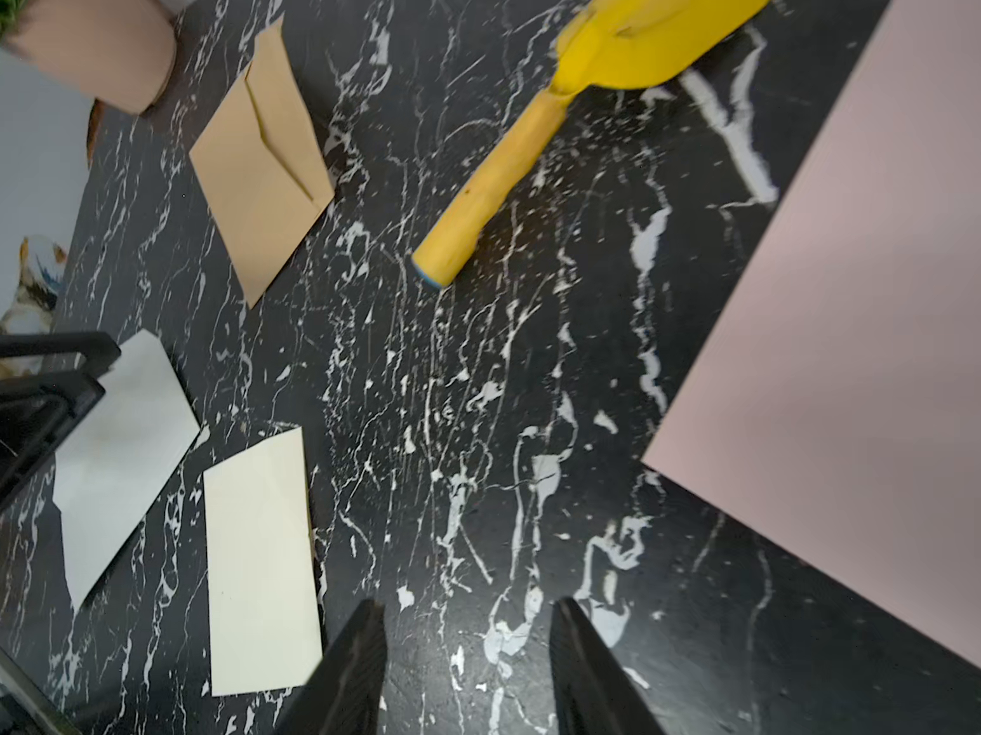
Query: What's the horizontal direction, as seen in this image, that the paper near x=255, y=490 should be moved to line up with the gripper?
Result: right
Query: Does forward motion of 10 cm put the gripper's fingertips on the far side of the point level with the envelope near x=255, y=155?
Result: No
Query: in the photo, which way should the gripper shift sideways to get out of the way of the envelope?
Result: right
